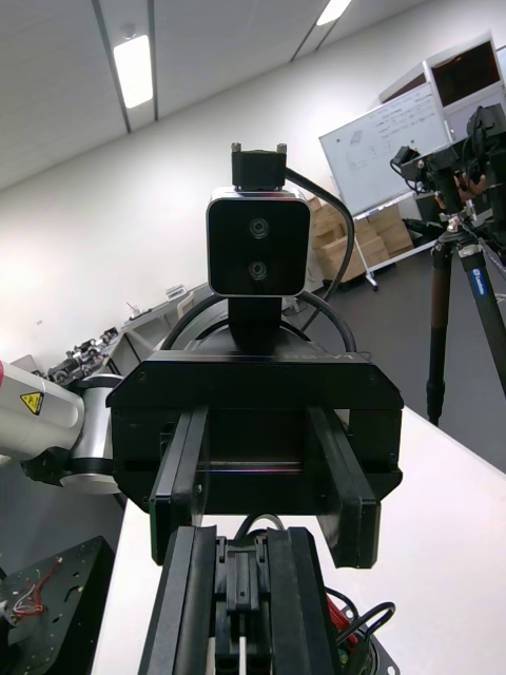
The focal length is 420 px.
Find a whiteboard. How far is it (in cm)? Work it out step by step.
Position in the image: (358, 160)
Opposite edges: (334, 178), (444, 123)
Size in the image = sqrt((444 - 334)**2 + (178 - 123)**2) = 123 px
True size ~ 126.2 cm
Distance = focal length * true size / size in the image = 420 * 126.2 / 123 = 430.9 cm
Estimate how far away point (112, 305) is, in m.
4.917
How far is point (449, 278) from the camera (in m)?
1.018
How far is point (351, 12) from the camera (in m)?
4.452
